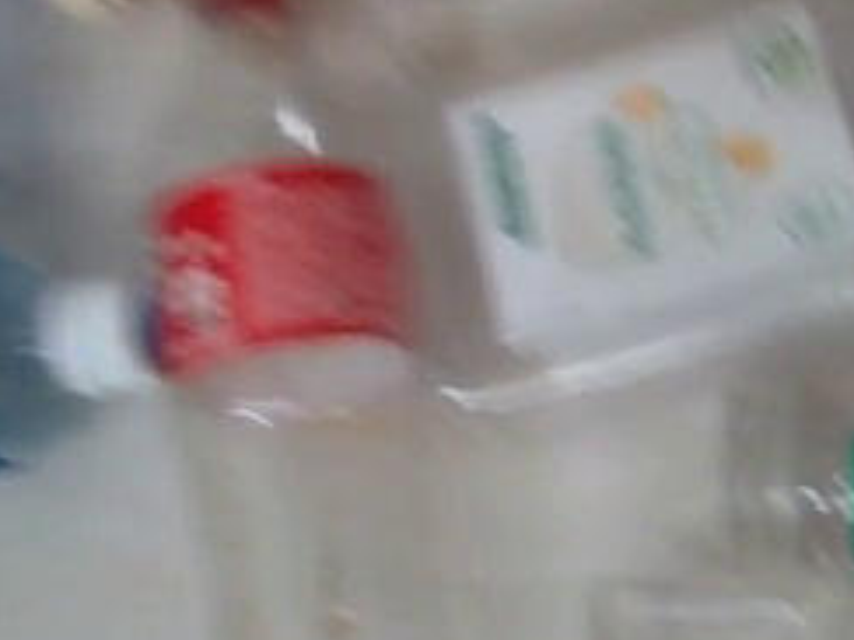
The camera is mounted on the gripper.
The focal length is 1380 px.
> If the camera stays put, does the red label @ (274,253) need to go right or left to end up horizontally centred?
Right
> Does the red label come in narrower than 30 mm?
No
